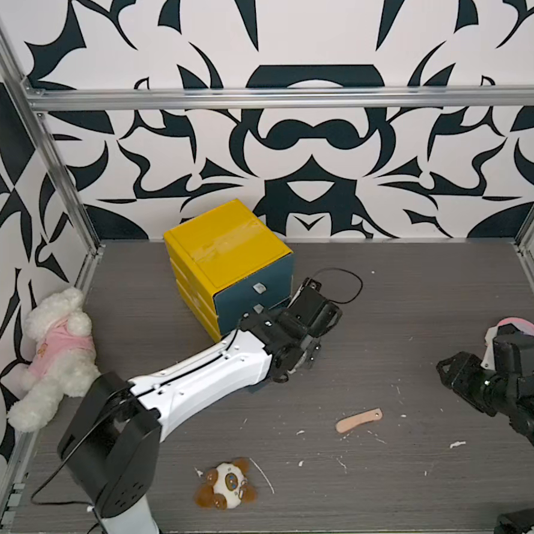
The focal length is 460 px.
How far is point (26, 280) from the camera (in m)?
0.979
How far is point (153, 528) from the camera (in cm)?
63.4
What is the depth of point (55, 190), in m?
1.093
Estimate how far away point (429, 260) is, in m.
1.228
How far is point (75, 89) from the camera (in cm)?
94.1
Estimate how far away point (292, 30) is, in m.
0.859
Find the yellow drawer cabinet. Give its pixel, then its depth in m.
(208, 257), 0.857 m
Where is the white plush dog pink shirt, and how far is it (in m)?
(64, 360), 0.891 m
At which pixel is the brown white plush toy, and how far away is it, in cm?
(226, 486), 80.7 cm
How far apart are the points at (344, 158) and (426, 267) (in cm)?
36.7
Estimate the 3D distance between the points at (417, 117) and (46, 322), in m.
0.911
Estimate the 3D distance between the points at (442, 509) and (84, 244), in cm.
106.6
